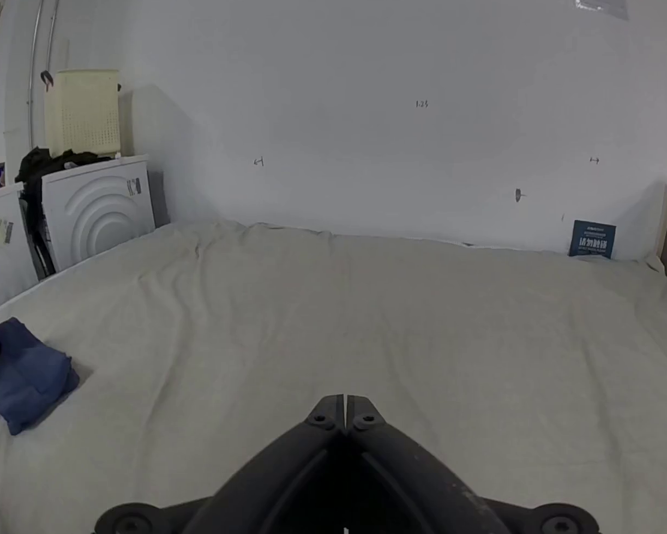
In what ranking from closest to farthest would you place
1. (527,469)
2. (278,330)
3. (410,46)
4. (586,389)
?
1. (527,469)
2. (586,389)
3. (278,330)
4. (410,46)

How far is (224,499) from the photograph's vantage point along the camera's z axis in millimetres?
52

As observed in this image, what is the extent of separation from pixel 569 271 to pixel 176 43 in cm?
186.2

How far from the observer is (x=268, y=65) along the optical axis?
3.399 ft

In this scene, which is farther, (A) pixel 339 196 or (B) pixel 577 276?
(A) pixel 339 196

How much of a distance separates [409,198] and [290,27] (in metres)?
0.814

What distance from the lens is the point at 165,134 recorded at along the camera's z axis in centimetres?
133.3

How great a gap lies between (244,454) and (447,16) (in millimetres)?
1230

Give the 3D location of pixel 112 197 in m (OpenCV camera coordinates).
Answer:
(-0.972, -0.300, 1.115)

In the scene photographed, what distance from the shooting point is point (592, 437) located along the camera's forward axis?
0.249m

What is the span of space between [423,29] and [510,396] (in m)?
1.071

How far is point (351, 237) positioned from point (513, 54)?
837 millimetres

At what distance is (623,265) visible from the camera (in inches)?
28.01

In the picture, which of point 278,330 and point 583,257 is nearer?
point 278,330

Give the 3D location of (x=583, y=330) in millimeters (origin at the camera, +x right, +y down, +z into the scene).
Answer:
(460, 120, 442)

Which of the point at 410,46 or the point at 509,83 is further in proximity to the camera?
the point at 410,46

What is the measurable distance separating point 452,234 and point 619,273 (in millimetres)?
582

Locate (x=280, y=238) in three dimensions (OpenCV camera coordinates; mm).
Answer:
(-176, -94, 1017)

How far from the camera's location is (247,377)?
41.0 cm

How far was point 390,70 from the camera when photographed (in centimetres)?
89.9

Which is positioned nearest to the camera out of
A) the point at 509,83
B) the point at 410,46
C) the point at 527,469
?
the point at 527,469

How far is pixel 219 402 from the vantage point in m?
0.364

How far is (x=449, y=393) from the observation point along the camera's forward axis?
36.6 cm
